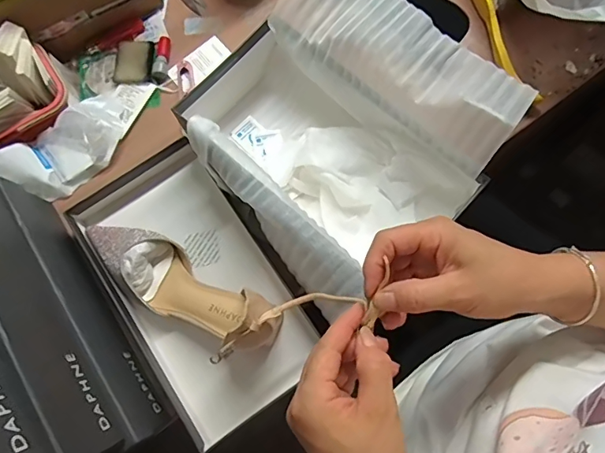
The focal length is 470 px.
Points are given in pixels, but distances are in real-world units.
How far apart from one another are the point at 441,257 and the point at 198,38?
0.451m

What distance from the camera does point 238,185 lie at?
467mm

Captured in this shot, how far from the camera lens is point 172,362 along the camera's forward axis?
51.5 centimetres

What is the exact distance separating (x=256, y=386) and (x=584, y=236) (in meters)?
1.057

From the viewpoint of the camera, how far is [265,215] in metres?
0.458

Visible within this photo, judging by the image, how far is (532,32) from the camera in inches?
22.24

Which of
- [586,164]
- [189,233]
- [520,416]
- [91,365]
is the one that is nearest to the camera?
[520,416]

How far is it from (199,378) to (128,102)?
34.0 cm

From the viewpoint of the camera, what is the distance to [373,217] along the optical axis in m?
0.519

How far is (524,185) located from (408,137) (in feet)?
2.803

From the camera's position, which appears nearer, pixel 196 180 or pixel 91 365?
pixel 91 365

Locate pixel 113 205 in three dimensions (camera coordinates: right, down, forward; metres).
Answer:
(-0.228, -0.026, 0.574)

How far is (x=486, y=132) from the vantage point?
42.4cm

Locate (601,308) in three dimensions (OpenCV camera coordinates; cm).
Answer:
(21.0, 5.7, 32.2)

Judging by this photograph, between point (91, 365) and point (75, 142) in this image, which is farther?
point (75, 142)

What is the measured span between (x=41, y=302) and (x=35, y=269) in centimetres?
3.9

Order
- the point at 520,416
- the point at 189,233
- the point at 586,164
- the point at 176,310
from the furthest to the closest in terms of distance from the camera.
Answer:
the point at 586,164, the point at 189,233, the point at 176,310, the point at 520,416

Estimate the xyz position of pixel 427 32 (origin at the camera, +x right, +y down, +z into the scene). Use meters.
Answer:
(0.118, -0.183, 0.433)

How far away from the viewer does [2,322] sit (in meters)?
0.361

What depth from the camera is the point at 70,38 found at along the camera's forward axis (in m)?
0.578

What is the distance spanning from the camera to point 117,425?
41.4 centimetres

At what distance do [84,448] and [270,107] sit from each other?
1.307 feet

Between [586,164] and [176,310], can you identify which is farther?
[586,164]
